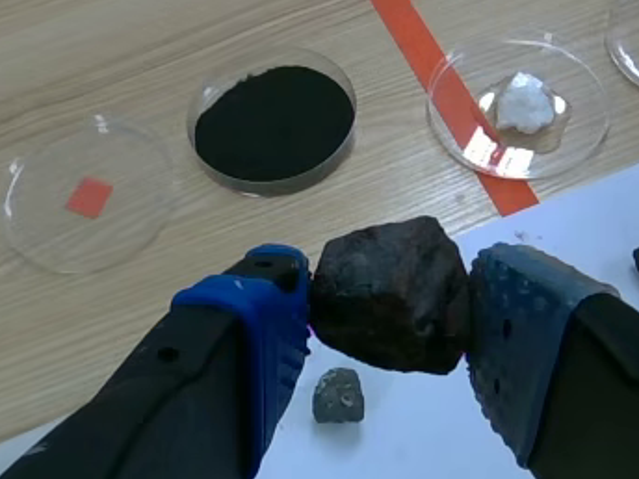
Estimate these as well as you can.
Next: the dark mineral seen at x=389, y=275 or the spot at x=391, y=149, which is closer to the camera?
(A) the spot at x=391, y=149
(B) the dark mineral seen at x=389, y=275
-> B
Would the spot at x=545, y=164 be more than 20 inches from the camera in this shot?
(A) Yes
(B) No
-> B
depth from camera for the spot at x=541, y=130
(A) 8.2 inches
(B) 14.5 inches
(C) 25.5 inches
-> B
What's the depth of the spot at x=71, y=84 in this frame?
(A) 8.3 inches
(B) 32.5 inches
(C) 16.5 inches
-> C
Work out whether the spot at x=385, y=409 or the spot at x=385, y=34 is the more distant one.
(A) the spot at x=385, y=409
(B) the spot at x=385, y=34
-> B
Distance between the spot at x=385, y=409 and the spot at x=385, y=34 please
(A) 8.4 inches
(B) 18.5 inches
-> A
